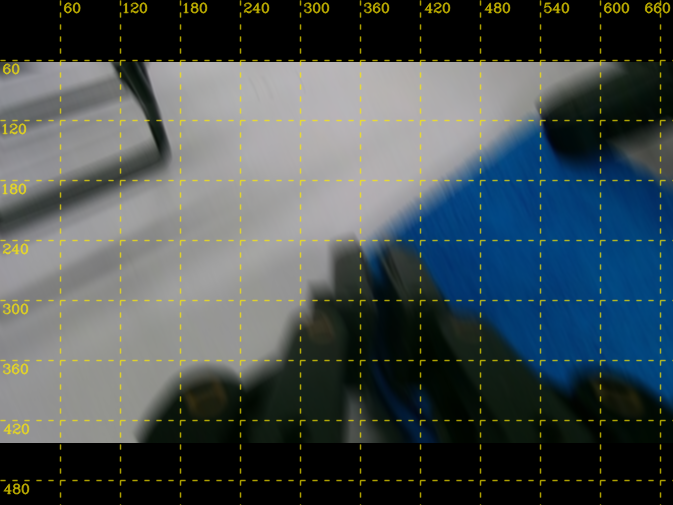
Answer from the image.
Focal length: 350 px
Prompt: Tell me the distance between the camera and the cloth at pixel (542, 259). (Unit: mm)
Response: Approximately 111 millimeters

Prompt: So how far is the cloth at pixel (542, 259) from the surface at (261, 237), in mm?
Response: Approximately 93 millimeters

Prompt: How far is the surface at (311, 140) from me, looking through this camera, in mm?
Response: Approximately 140 millimeters

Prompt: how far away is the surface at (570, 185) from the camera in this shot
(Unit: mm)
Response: Approximately 134 millimeters

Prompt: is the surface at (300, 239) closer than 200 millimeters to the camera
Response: Yes

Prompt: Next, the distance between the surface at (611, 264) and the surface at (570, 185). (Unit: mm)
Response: Approximately 36 millimeters

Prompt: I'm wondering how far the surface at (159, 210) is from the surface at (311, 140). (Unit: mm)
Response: Approximately 64 millimeters

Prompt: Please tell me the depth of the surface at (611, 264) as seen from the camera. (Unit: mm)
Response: Approximately 116 millimeters

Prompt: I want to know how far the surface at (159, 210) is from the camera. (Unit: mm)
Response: Approximately 115 millimeters

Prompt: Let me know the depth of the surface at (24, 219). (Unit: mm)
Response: Approximately 105 millimeters

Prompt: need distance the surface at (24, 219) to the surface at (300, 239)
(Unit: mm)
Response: Approximately 85 millimeters

